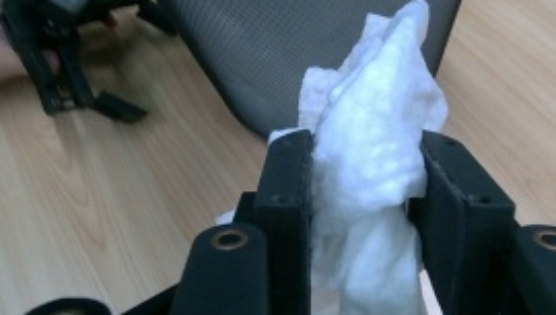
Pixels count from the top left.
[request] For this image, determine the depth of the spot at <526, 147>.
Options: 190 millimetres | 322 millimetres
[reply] 322 millimetres
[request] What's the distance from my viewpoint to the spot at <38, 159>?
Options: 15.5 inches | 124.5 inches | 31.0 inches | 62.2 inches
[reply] 15.5 inches
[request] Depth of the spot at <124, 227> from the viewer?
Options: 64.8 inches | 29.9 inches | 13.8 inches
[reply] 13.8 inches
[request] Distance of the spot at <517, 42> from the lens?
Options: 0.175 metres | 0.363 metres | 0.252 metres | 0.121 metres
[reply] 0.363 metres
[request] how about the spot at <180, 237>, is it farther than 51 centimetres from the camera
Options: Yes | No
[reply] No
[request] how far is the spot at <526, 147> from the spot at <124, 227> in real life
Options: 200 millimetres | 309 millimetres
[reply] 309 millimetres
